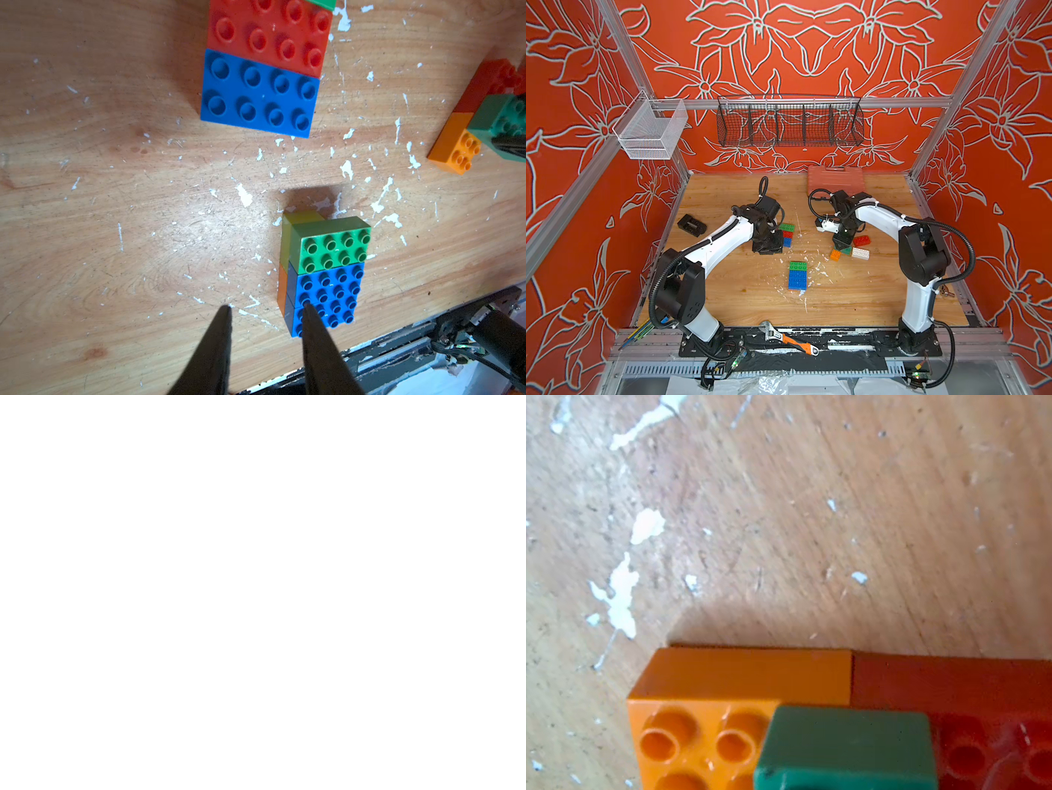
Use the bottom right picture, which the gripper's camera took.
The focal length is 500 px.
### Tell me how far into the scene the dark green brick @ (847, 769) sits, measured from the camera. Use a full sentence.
The distance between the lens and the dark green brick @ (847, 769) is 8.4 cm.

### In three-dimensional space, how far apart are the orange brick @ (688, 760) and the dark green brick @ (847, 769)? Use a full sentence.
In the real scene, the orange brick @ (688, 760) and the dark green brick @ (847, 769) are separated by 4.6 cm, point to point.

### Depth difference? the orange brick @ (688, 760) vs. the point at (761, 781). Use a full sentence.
The camera's distance to the orange brick @ (688, 760) is greater than its distance to the point at (761, 781) by 3.1 cm.

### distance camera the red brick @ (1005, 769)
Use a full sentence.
From the lens, the red brick @ (1005, 769) is about 10.5 cm away.

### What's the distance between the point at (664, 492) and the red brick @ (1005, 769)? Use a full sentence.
Taking depth into account, the point at (664, 492) and the red brick @ (1005, 769) are 9.3 cm apart.

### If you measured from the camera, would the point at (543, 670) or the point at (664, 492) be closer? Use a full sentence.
The point at (543, 670) and the point at (664, 492) differ in depth, and the closer of them is the point at (664, 492).

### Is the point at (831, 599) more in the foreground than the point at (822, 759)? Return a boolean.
false

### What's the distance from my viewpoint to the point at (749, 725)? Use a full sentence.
Judging by eye, the point at (749, 725) is 10.9 cm from the camera.

